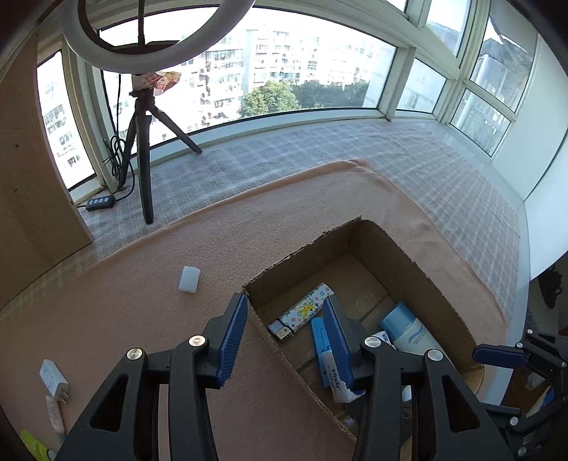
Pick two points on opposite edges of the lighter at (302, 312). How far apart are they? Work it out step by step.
True size ≈ 2.3 cm
Opposite edges: (295, 303), (309, 321)
Size in the image = √((309 - 295)² + (321 - 303)²) = 23 px
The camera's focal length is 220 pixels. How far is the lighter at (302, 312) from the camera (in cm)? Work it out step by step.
Distance = focal length · true size / size in the image = 220 · 2.3 / 23 = 22.0 cm
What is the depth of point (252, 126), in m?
0.457
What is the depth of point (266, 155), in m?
0.411
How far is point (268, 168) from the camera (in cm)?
38.7
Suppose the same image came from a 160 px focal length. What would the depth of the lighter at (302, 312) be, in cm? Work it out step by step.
Distance = focal length · true size / size in the image = 160 · 2.3 / 23 = 16.0 cm
